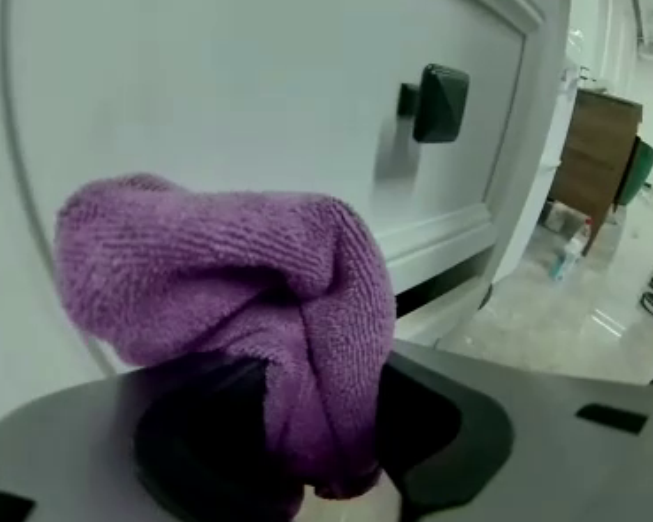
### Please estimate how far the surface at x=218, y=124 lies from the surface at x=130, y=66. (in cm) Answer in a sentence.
The vector from the surface at x=218, y=124 to the surface at x=130, y=66 has a length of 3.2 centimetres.

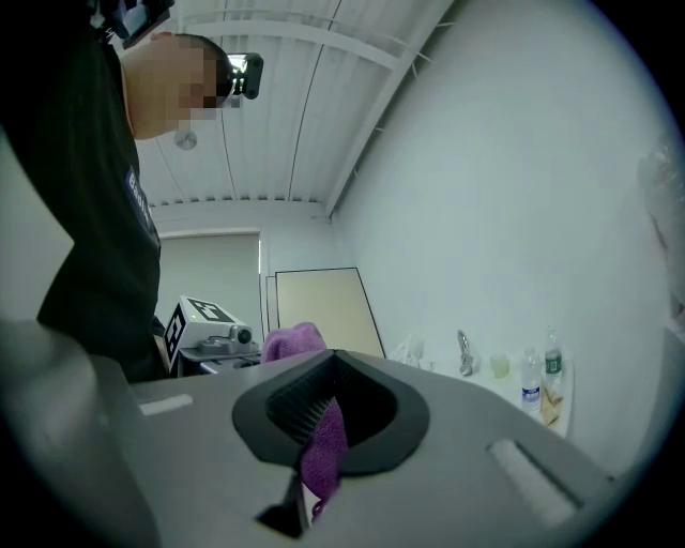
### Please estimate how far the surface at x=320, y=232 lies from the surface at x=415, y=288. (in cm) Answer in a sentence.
The vector from the surface at x=320, y=232 to the surface at x=415, y=288 has a length of 160.8 centimetres.

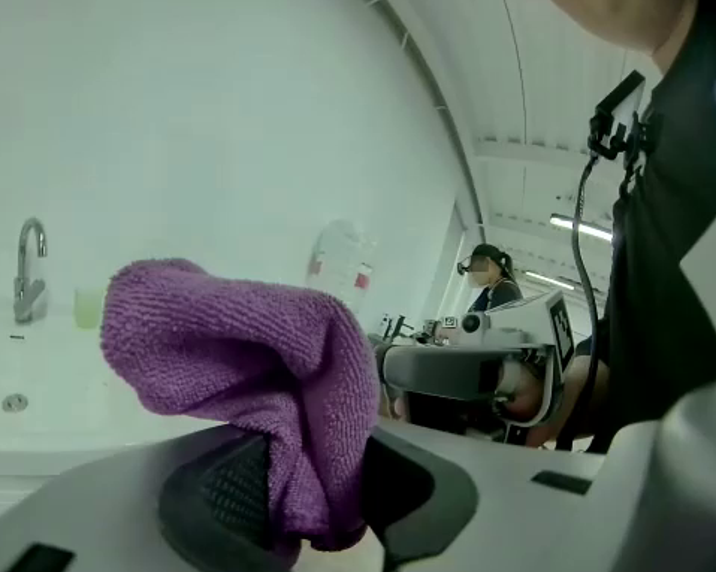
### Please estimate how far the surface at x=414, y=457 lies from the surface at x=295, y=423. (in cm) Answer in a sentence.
The vector from the surface at x=414, y=457 to the surface at x=295, y=423 has a length of 4.3 centimetres.

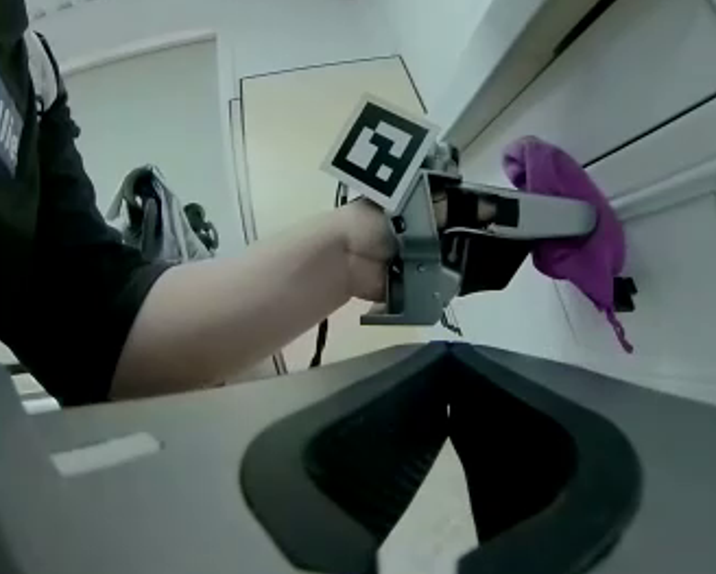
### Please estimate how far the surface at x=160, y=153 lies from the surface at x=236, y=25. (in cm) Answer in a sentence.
The vector from the surface at x=160, y=153 to the surface at x=236, y=25 has a length of 103.5 centimetres.

